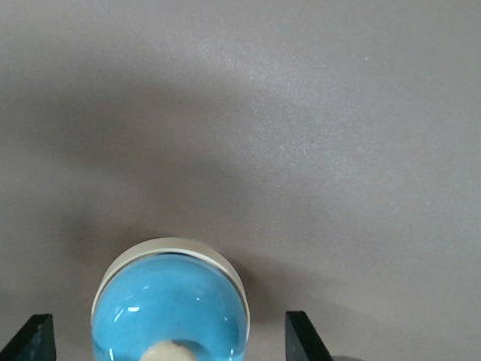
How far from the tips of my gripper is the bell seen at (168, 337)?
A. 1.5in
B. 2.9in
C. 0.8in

A.

